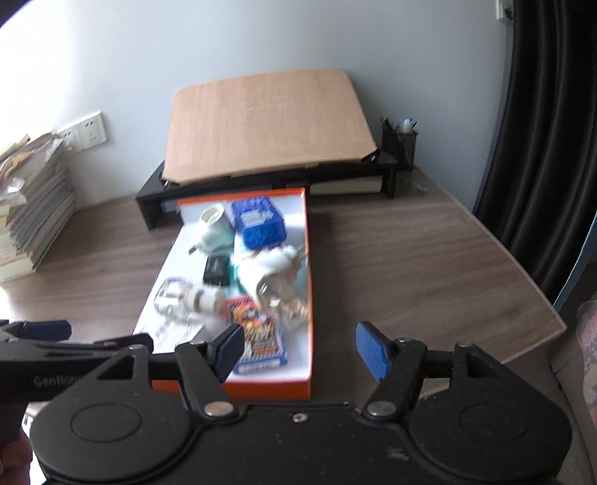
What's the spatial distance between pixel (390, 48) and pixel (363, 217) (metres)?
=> approx. 0.45 m
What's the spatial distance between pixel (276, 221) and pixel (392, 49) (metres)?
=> approx. 0.55 m
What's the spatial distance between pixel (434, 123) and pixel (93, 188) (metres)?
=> approx. 0.98 m
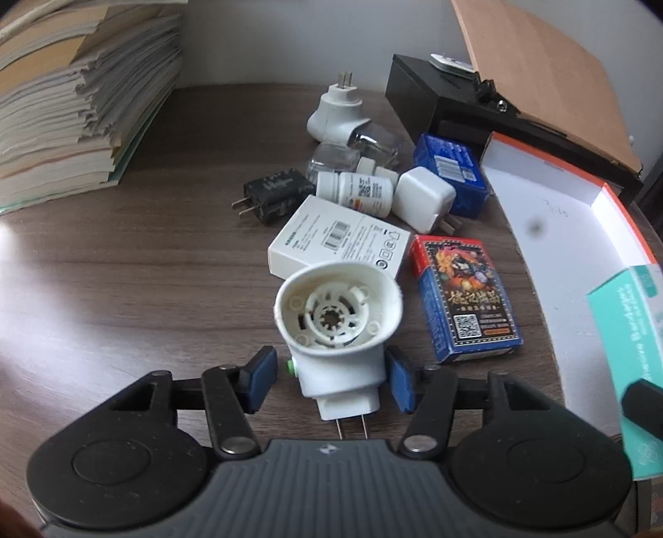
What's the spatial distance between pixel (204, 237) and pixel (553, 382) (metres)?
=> approx. 0.28 m
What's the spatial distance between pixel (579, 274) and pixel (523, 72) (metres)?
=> approx. 0.27 m
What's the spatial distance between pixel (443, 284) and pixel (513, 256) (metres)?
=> approx. 0.11 m
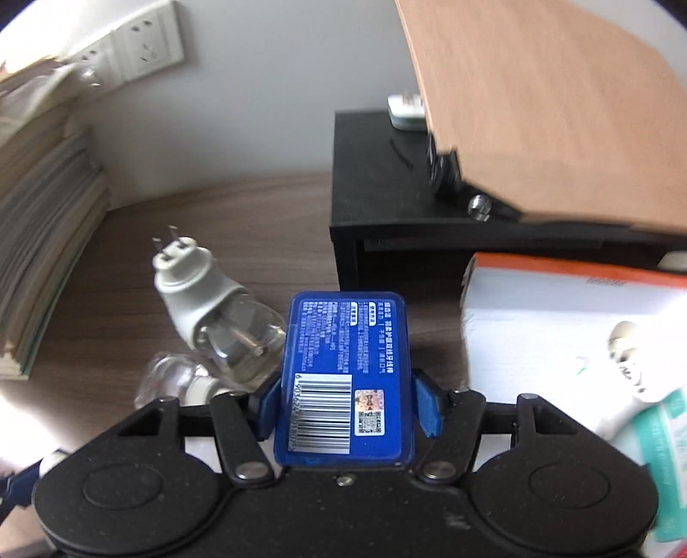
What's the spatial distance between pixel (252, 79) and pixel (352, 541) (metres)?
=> approx. 0.38 m
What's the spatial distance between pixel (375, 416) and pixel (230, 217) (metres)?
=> approx. 0.27 m
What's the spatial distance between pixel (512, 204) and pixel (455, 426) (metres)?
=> approx. 0.12 m
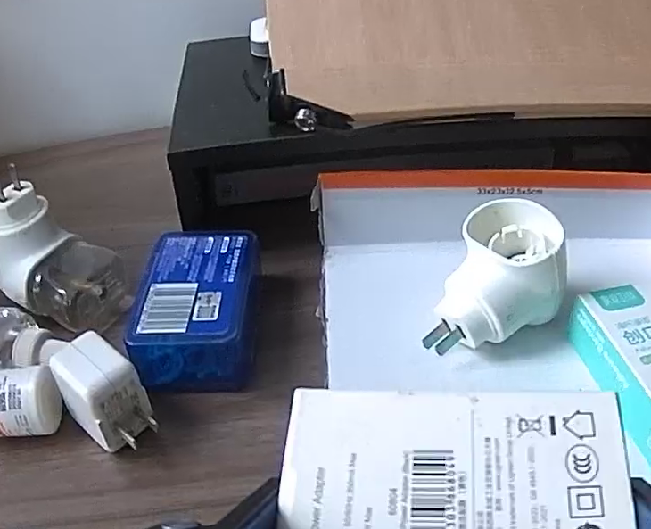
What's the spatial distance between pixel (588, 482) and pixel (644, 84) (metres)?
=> approx. 0.32 m
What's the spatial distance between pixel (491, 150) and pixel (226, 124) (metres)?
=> approx. 0.17 m
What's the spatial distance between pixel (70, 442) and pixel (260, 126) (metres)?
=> approx. 0.20 m
